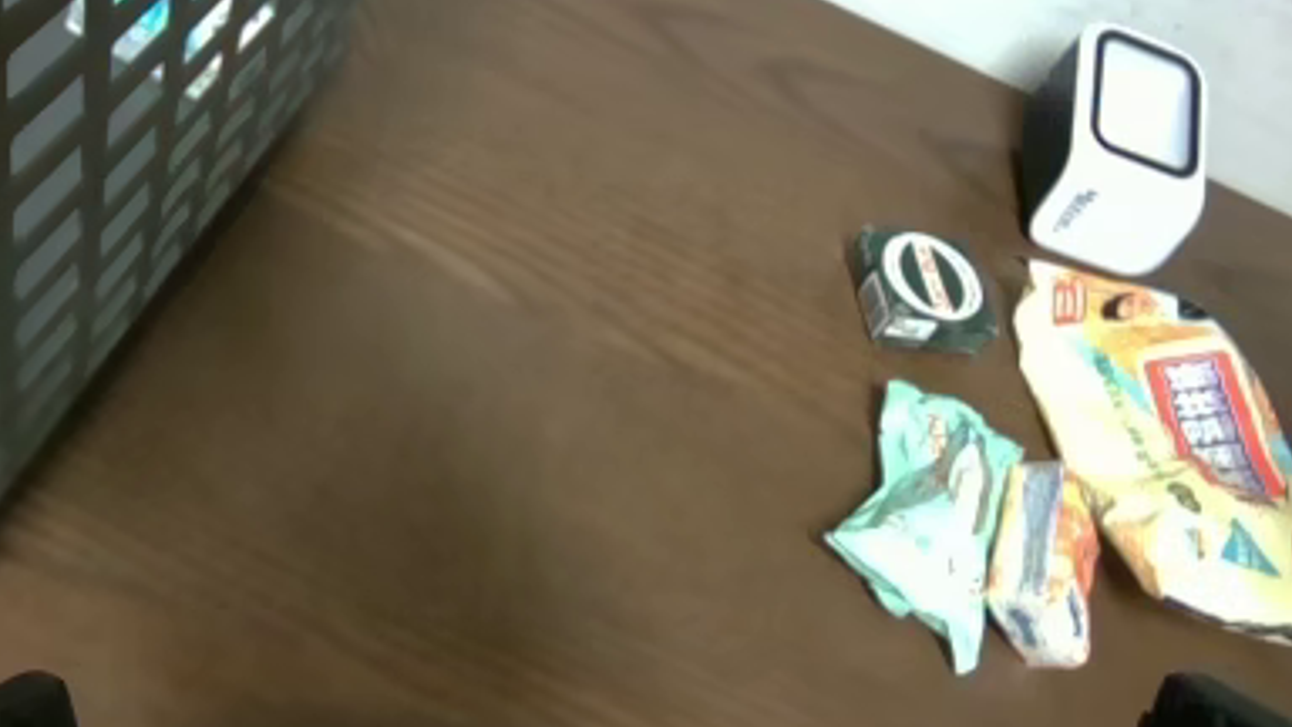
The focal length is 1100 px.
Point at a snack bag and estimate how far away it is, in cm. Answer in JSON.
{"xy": [1142, 382], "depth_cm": 55.2}
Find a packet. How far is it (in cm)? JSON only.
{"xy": [916, 533], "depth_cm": 44.5}
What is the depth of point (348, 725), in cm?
36.6
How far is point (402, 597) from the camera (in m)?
0.397
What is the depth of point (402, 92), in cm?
54.5
